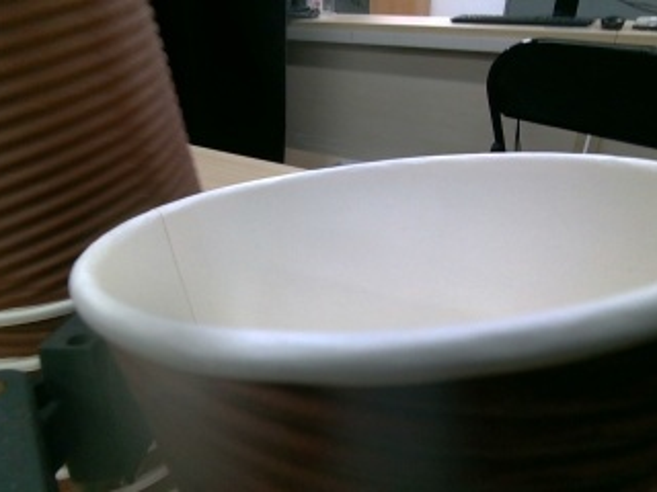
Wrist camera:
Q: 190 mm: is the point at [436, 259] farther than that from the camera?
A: no
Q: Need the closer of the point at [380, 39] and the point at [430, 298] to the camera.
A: the point at [430, 298]
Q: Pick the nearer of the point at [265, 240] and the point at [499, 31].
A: the point at [265, 240]
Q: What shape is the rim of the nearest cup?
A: Round, seen as an oval
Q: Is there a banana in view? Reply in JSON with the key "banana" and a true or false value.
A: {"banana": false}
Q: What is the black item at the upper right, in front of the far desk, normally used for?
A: It is a chair, used for sitting on.
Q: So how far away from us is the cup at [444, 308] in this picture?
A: 125 mm
